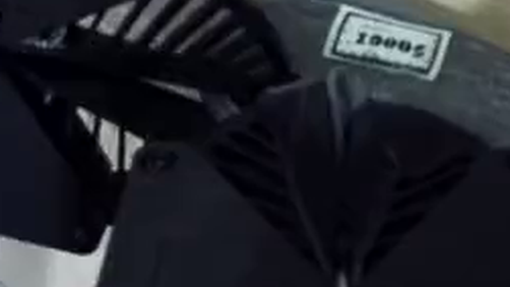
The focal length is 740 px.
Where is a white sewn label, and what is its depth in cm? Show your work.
Location: (378, 41)
Opposite edges: (332, 30), (443, 56)
Apparent span = sqrt((443 - 332)**2 + (56 - 30)**2) = 114 px
Physical span ~ 3.5 cm
Distance = focal length * physical span / apparent span = 740 * 3.5 / 114 = 22.7 cm
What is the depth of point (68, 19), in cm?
17.3
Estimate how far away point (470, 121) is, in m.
0.217
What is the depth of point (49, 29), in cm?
17.5
